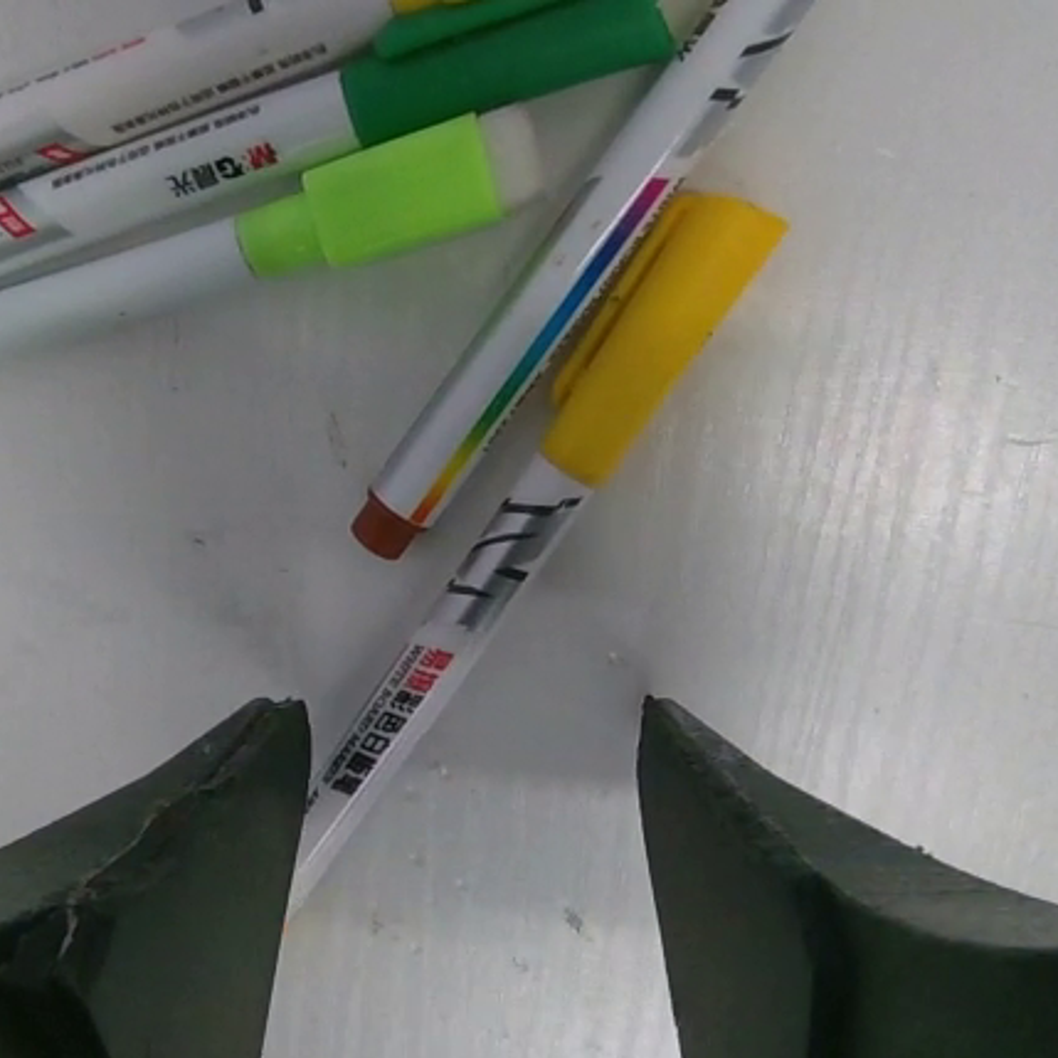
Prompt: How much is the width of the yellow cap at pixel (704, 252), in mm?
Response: ~14 mm

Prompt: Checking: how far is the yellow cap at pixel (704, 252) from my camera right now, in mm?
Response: ~124 mm

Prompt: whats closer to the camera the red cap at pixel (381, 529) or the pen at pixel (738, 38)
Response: the pen

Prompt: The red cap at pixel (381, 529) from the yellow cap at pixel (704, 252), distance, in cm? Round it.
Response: ~6 cm

